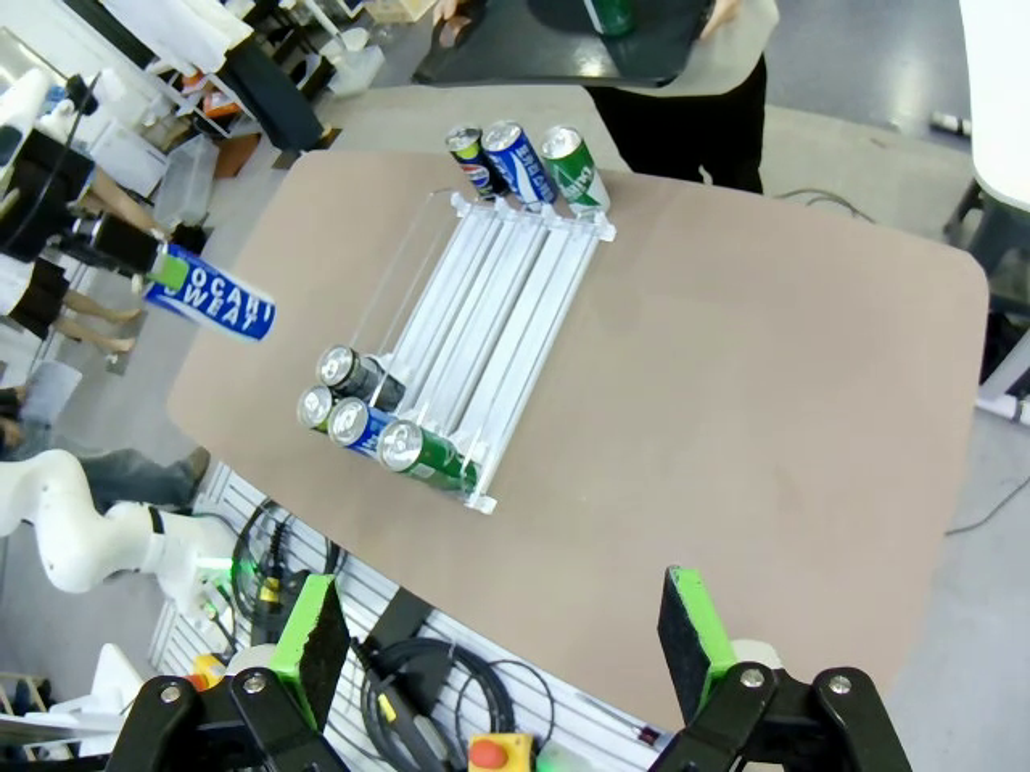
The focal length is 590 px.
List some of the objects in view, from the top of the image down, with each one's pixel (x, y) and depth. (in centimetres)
- black can: [464, 142]; 70.7 cm
- green can: [564, 151]; 61.7 cm
- clear plastic bin: [184, 193]; 268.3 cm
- white can rack: [473, 301]; 74.9 cm
- black can: [345, 372]; 63.9 cm
- green can: [314, 407]; 63.9 cm
- green can: [406, 447]; 55.0 cm

